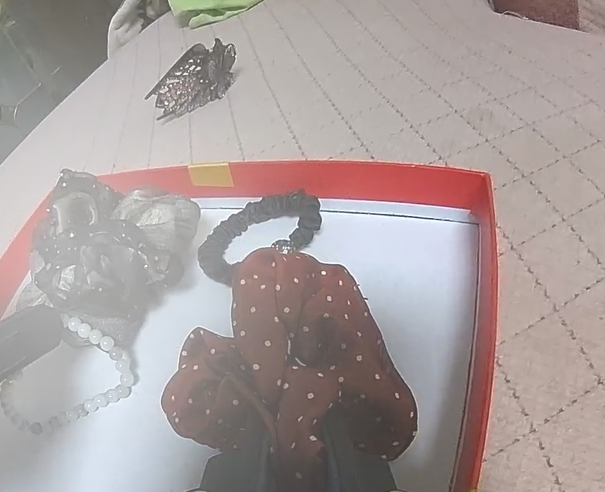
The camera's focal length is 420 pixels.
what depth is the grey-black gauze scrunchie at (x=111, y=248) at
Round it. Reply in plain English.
The grey-black gauze scrunchie at (x=111, y=248) lies at roughly 16 centimeters from the camera.

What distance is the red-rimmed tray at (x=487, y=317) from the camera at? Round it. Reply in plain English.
The red-rimmed tray at (x=487, y=317) has a depth from the camera of 13 centimeters.

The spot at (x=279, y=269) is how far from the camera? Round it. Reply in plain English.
The distance between the lens and the spot at (x=279, y=269) is 13 centimeters.

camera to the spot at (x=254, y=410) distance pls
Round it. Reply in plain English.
Relative to the camera, the spot at (x=254, y=410) sits at a depth of 10 centimeters.

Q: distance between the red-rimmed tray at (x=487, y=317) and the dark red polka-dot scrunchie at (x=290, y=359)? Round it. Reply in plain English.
Straight-line distance, the red-rimmed tray at (x=487, y=317) to the dark red polka-dot scrunchie at (x=290, y=359): 7 centimeters.

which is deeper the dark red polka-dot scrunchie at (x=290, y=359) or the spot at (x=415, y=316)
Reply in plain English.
Comparing the spot at (x=415, y=316) and the dark red polka-dot scrunchie at (x=290, y=359), the more distant object is the spot at (x=415, y=316).

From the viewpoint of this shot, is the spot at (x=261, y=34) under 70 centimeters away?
Yes

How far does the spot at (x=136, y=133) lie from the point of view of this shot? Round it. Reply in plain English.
In this image, the depth of the spot at (x=136, y=133) is roughly 35 centimeters.

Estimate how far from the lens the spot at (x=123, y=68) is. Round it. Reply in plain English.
In this image, the depth of the spot at (x=123, y=68) is roughly 49 centimeters.

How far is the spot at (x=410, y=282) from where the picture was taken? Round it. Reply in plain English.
The depth of the spot at (x=410, y=282) is 17 centimeters.

